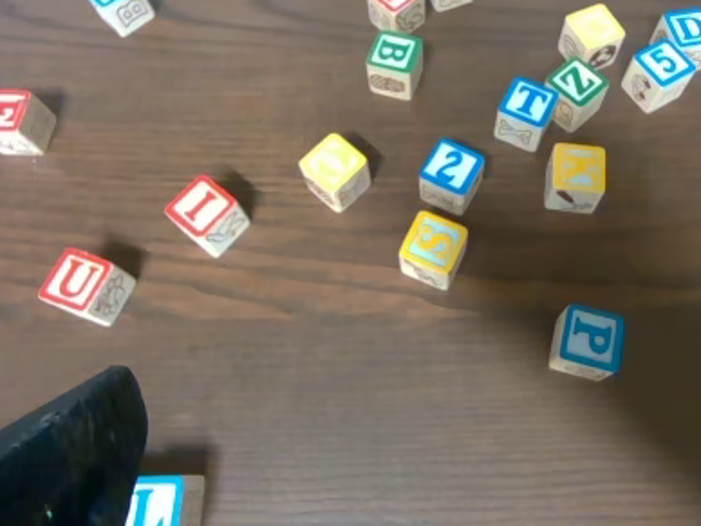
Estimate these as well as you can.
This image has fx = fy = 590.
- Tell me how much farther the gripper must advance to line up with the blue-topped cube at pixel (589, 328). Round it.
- About 17 cm
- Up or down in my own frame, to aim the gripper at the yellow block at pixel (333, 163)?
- Down
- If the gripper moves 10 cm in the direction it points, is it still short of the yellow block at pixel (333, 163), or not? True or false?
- True
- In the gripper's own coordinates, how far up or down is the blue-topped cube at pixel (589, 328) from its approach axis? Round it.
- 11 cm down
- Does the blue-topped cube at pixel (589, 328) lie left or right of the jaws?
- Right
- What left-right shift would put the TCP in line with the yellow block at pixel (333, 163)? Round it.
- 6 cm to the left
